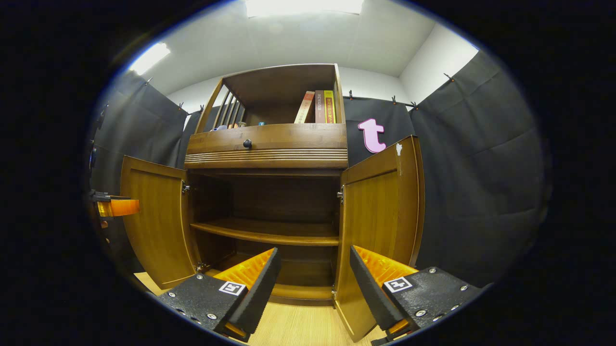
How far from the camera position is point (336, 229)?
21.72 inches

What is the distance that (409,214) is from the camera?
0.440 ft

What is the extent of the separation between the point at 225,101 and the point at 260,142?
2.032ft

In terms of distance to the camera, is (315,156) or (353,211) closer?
(353,211)

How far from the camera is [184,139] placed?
3.205 feet

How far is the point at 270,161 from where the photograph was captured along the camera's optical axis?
418 mm

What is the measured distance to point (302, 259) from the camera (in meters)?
0.79

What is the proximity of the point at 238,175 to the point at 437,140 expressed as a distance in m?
1.18

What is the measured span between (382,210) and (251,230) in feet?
1.60

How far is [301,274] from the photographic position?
0.65 meters

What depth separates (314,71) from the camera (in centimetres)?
59.4

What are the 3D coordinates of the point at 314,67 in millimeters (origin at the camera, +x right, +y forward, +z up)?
(23, 563, 593)

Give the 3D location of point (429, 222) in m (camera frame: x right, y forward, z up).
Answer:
(0.811, 0.773, -0.357)

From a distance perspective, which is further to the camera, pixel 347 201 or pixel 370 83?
pixel 370 83

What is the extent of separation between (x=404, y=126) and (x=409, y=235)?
117.8 centimetres

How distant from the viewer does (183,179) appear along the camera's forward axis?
421mm

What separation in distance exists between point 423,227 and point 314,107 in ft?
3.64

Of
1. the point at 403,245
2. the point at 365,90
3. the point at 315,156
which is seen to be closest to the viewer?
the point at 403,245

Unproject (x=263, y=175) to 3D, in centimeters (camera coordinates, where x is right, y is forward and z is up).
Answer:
(-14.3, 46.6, 0.3)

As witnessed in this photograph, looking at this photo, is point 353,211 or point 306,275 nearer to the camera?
point 353,211

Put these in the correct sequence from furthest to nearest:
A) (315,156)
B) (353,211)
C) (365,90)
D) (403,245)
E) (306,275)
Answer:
(365,90)
(306,275)
(315,156)
(353,211)
(403,245)

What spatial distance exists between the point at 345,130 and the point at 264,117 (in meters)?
0.69

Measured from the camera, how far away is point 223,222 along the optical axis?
0.58 m
